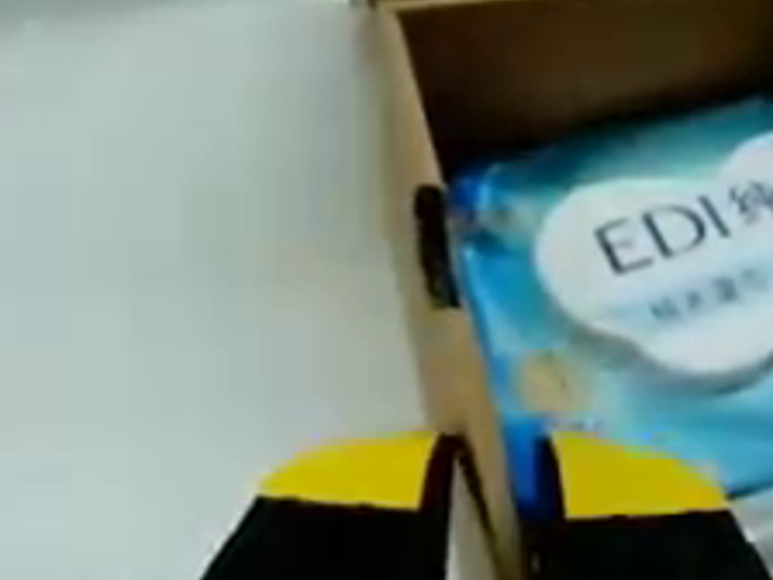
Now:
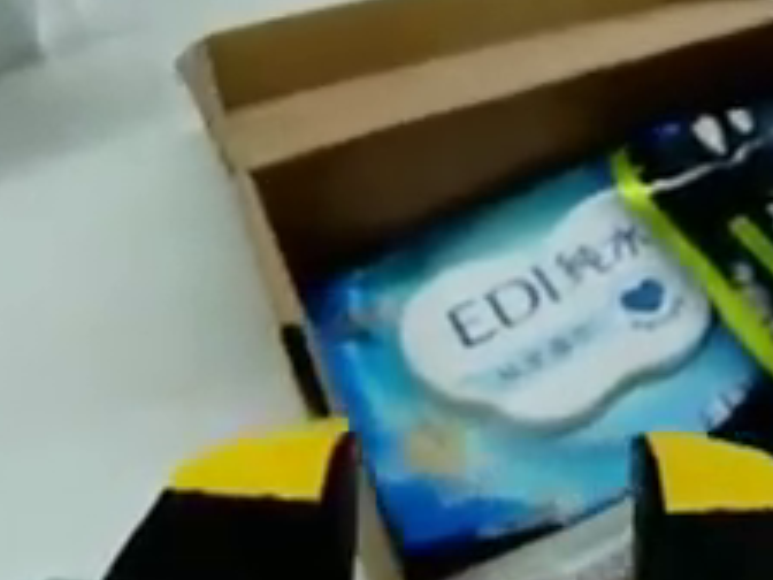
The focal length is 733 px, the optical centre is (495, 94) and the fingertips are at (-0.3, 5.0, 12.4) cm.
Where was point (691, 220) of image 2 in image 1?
out of view
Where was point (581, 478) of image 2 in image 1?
[727, 451]
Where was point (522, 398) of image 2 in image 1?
[675, 343]
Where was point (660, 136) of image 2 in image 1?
out of view
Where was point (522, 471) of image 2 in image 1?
[658, 430]
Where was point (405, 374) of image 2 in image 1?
[536, 294]
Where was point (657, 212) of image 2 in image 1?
out of view
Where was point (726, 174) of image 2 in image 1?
out of view
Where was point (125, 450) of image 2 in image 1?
[220, 326]
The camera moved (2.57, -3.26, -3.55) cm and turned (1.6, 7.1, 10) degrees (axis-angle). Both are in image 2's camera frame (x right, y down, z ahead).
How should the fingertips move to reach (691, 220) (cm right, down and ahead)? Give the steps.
In image 1: out of view, so can't triangulate
Estimated depth: about 24.5 cm
Right of the camera: about 6.8 cm
Down from the camera: about 4.4 cm
From the fingertips = (right, down, depth) - fingertips = (6.8, 4.4, 24.5) - (-0.3, 5.0, 12.4) = (7.1, -0.6, 12.1) cm
Would closing now pinch that exact spot? no
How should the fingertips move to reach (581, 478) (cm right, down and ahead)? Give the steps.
In image 1: (727, 451)
Lens distortion: too large to triangulate
Estimated depth: about 19.6 cm
Right of the camera: about 2.6 cm
Down from the camera: about 11.4 cm
From the fingertips = (right, down, depth) - fingertips = (2.6, 11.4, 19.6) - (-0.3, 5.0, 12.4) = (2.9, 6.4, 7.2) cm
Would closing now pinch that exact spot? no
